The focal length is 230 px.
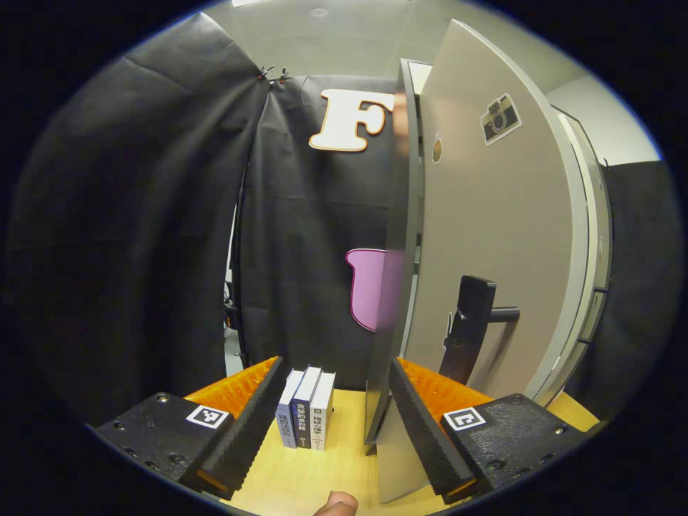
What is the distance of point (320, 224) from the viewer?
64.5 centimetres

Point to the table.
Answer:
[314,480]

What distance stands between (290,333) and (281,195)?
475 millimetres

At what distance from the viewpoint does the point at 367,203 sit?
62.8 centimetres

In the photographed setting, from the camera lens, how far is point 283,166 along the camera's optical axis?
0.613 metres

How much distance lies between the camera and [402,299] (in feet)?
0.991

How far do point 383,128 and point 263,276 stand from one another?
61.4 centimetres

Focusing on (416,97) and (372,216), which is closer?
(416,97)

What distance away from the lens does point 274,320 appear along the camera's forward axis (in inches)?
24.94

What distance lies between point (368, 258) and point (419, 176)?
0.381 m

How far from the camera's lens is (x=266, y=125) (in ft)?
1.882

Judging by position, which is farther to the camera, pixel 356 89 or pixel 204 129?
pixel 356 89

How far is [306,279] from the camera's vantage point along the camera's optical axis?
0.658 meters

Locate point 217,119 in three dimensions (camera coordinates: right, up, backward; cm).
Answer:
(-31.0, 39.2, -40.3)

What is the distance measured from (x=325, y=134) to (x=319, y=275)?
47.9 centimetres

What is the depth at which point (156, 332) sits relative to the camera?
0.357 metres

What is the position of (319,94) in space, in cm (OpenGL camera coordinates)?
(-7.9, 62.4, -57.9)

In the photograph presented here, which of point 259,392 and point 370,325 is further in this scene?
point 370,325

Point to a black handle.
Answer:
[471,326]
